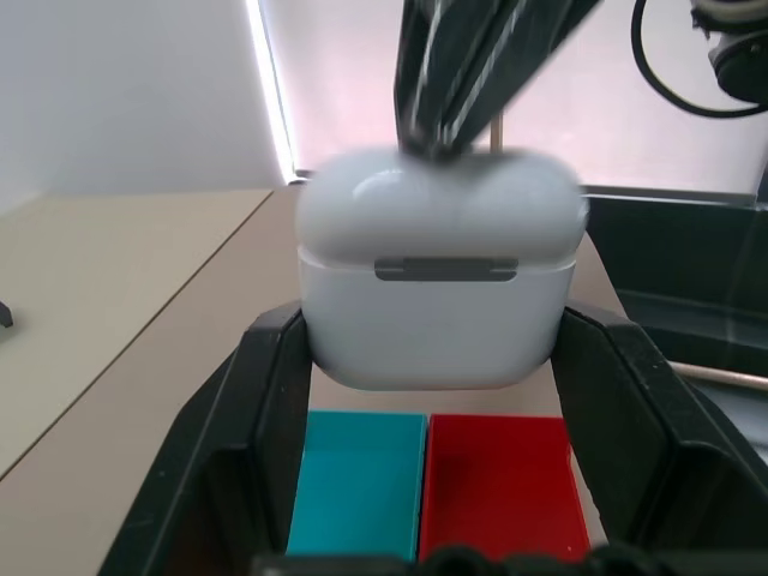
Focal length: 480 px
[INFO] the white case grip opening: 4.7 centimeters
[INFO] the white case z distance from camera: 7.7 centimeters
